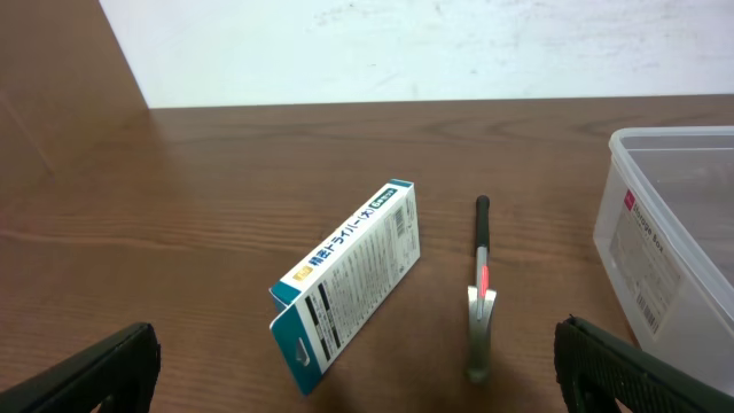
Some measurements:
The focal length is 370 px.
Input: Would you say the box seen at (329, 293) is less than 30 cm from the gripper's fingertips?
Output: Yes
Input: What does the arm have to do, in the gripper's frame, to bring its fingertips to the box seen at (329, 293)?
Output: Left 2.4 cm, down 7.7 cm and forward 11.2 cm
